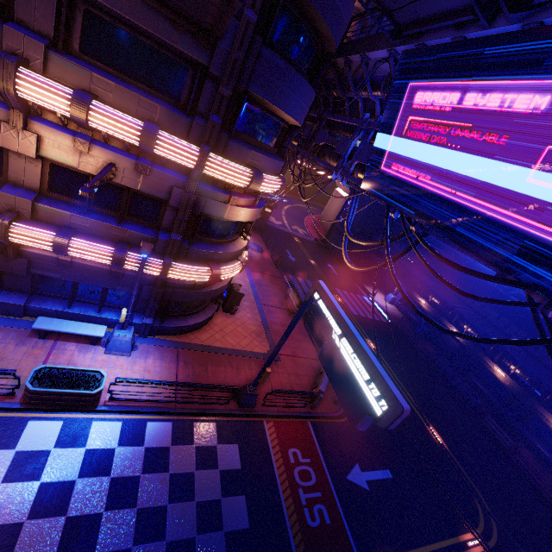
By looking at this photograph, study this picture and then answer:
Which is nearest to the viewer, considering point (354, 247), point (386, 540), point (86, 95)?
point (86, 95)

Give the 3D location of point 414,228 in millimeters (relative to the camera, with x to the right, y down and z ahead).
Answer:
(4216, -1432, 8406)

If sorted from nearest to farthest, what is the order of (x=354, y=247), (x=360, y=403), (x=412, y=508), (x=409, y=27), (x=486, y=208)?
(x=486, y=208) → (x=360, y=403) → (x=409, y=27) → (x=412, y=508) → (x=354, y=247)

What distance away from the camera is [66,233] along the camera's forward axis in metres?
9.95

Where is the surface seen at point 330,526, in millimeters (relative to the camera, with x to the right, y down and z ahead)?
(2102, 9617, 10594)

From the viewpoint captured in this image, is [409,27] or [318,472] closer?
[409,27]

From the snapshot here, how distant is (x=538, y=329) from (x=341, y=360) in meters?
4.71

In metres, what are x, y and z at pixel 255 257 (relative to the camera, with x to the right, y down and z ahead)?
(-2.07, -1.89, 28.16)

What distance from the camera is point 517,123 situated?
5.73 meters

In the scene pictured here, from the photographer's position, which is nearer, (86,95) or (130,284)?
(86,95)

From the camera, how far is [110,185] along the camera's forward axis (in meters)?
10.6

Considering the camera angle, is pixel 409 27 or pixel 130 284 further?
pixel 130 284

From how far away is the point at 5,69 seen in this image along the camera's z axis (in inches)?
280

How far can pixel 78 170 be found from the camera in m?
9.90

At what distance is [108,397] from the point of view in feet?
35.0

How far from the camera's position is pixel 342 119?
13.6 m

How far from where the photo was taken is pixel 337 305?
9.20 metres

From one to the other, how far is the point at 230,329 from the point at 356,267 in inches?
359

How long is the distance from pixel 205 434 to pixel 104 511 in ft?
12.7

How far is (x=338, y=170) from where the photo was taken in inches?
500

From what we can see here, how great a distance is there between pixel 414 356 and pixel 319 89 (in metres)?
23.6

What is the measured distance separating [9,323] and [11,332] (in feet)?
1.56

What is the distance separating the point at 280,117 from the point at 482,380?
28.9 metres
